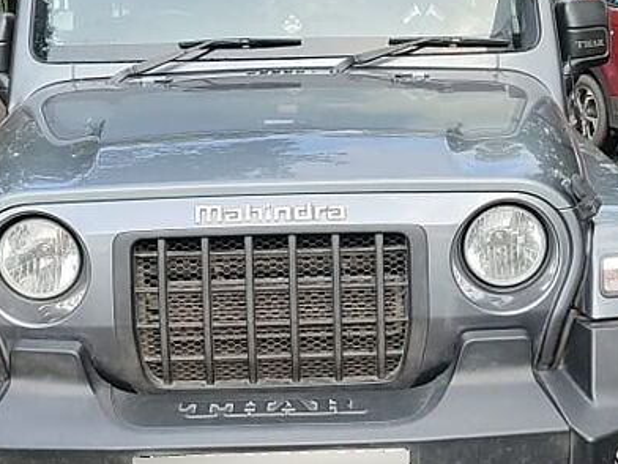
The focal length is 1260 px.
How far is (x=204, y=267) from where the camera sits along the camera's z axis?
2.74 meters

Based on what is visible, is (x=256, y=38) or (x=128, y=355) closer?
(x=128, y=355)

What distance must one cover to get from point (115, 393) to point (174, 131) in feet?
2.31

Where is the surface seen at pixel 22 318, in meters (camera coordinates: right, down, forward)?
(-0.63, 0.19, 2.77)

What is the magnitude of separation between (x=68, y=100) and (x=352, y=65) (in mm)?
872

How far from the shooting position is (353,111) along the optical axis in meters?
3.30

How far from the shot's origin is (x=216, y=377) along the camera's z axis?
9.26 feet

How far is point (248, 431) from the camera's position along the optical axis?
2.64 meters

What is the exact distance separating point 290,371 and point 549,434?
59cm

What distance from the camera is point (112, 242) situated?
2.74 metres

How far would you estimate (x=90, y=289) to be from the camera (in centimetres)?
276

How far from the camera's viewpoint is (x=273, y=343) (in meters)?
2.80

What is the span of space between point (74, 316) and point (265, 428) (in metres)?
0.49

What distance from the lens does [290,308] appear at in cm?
277

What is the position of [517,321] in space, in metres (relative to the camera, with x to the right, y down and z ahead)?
(0.46, 0.20, 2.75)

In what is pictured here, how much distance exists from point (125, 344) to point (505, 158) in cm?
97

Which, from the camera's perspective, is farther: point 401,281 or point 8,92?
point 8,92

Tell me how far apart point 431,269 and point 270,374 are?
1.42ft

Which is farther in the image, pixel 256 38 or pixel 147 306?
pixel 256 38

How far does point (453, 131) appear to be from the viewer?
123 inches

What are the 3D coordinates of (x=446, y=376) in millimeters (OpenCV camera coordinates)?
(301, 315, 2744)
